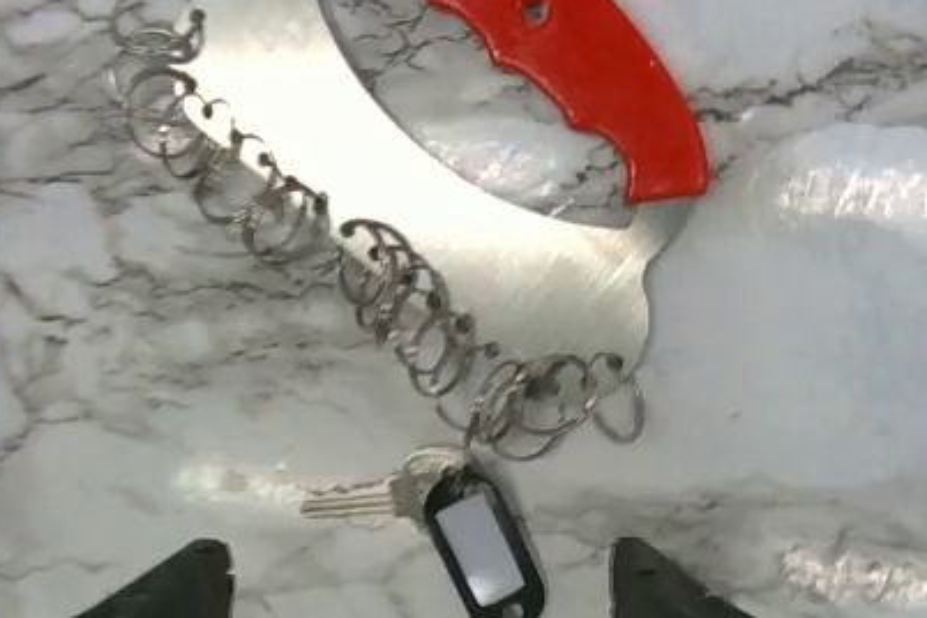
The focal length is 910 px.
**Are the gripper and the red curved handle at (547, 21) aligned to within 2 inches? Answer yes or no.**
yes

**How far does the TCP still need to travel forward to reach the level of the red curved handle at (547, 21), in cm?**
around 13.4 centimeters

